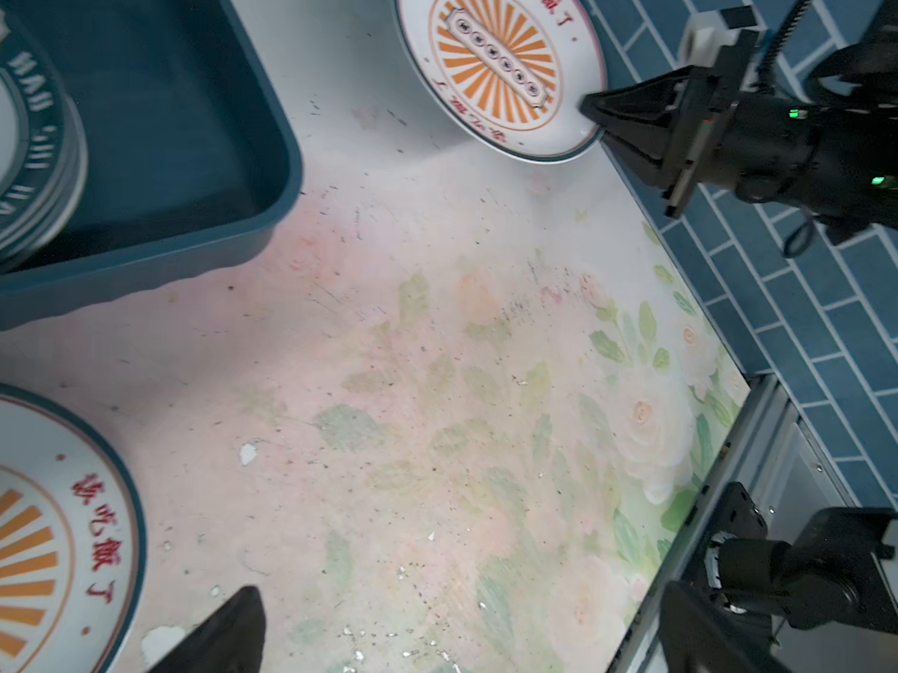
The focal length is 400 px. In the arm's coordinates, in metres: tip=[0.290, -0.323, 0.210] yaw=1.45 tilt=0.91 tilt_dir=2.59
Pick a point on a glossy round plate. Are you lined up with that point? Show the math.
Glossy round plate: at (501, 43)
Going straight down, the gripper lands at: (307, 552)
Error right in the image ≈ 0.077 m
Error up in the image ≈ 0.326 m
Image right, in the arm's axes = (cos(yaw), sin(yaw)) = (cos(1.45), sin(1.45)) = (0.121, 0.993)
Image up, in the arm's axes = (-sin(yaw), cos(yaw)) = (-0.993, 0.121)
Move = error right × image right + error up × image up = 0.077 × (0.121, 0.993) + 0.326 × (-0.993, 0.121) = (-0.314, 0.116) m
Target = tip + move = (0.290, -0.323) + (-0.314, 0.116) = (-0.024, -0.207) m
Length of the move = √((-0.314)² + 0.116²) = 0.335 m
Lined up (within 0.02 m)? 0.335 ≥ 0.02, so no
